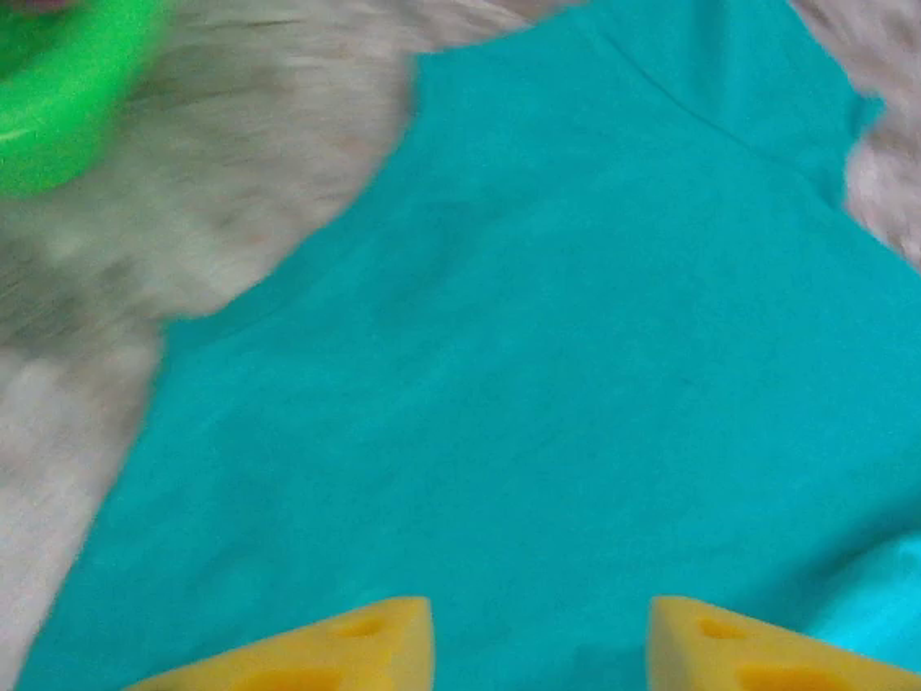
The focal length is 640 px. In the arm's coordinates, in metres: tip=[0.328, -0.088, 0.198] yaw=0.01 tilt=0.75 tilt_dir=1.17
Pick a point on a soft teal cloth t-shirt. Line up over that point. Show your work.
Soft teal cloth t-shirt: pixel (595, 365)
Spot straight below the gripper: (381, 575)
Gap right in the image ≈ 0.095 m
Gap up in the image ≈ 0.095 m
Image right, in the arm's axes = (cos(yaw), sin(yaw)) = (cos(0.01), sin(0.01)) = (1.000, 0.010)
Image up, in the arm's axes = (-sin(yaw), cos(yaw)) = (-0.010, 1.000)
Move = gap right * image right + gap up * image up = 0.095 * (1.000, 0.010) + 0.095 * (-0.010, 1.000) = (0.094, 0.096) m
Target = tip + move = (0.328, -0.088) + (0.094, 0.096) = (0.422, 0.008) m
Distance to move = sqrt(0.094^2 + 0.096^2) = 0.134 m
Already lined up (within 0.02 m)? 0.134 >= 0.02, so no
